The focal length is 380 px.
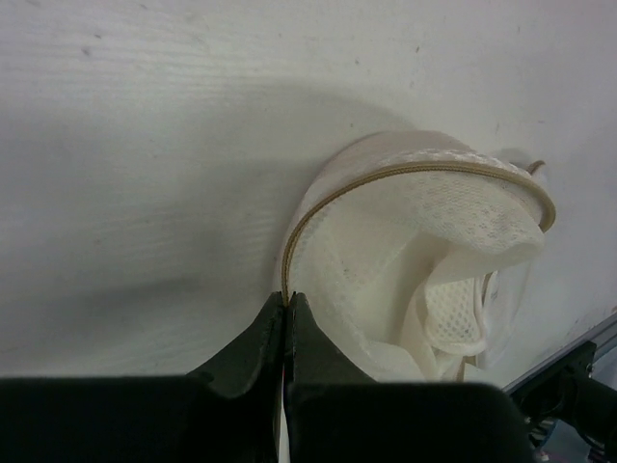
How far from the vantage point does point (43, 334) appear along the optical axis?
13.8 cm

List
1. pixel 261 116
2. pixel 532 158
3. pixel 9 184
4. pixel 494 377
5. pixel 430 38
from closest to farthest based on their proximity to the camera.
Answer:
pixel 9 184 → pixel 261 116 → pixel 430 38 → pixel 532 158 → pixel 494 377

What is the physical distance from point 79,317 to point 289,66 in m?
0.14

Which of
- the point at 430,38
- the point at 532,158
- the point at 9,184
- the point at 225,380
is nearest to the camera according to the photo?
the point at 225,380

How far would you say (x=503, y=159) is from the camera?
283mm

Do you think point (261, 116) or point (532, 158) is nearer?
point (261, 116)

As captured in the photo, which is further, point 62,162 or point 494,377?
point 494,377

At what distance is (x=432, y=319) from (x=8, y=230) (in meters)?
0.21

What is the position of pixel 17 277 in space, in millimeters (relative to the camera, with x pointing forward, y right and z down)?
(129, -103, 15)

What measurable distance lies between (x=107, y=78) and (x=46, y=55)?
0.02 metres

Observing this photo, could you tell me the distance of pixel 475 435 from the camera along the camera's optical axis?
0.101 ft

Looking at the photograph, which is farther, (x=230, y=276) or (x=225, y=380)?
(x=230, y=276)

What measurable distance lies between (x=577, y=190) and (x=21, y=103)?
17.30 inches

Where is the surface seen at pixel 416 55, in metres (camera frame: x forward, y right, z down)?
(0.207, 0.057, -0.099)

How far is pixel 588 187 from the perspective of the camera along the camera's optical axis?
38.6 cm

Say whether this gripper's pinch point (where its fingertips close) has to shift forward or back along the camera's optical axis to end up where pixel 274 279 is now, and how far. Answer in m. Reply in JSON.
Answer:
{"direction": "forward", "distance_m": 0.043}

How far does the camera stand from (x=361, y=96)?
7.57 inches

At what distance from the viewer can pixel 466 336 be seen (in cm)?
22.7

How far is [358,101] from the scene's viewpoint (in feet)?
0.63

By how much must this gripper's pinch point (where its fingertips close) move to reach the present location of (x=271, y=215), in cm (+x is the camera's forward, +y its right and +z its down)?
(3.2, -1.3, -3.4)

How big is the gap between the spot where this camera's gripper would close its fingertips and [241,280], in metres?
0.04

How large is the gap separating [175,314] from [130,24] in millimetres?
115

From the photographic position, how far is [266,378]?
7.1cm

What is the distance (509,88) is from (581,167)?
164 mm

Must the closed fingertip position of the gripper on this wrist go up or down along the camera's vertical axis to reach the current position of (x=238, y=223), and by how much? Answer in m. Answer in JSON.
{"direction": "up", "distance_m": 0.030}

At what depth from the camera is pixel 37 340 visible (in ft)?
0.45

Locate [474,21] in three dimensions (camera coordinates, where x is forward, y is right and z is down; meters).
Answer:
(0.226, 0.097, -0.129)
